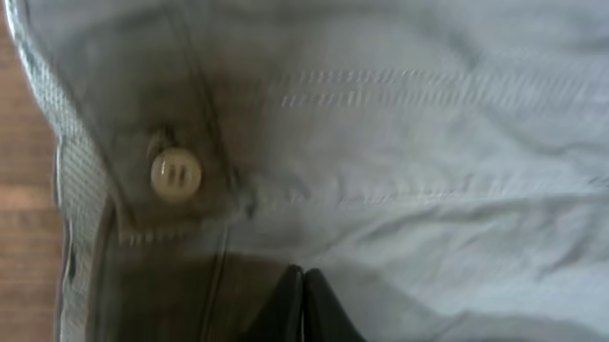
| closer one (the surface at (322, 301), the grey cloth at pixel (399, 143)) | the surface at (322, 301) |
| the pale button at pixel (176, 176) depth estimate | 106 millimeters |
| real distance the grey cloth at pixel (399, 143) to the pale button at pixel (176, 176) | 81 millimeters |
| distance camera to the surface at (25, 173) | 101 millimeters |
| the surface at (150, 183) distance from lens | 106 millimeters |
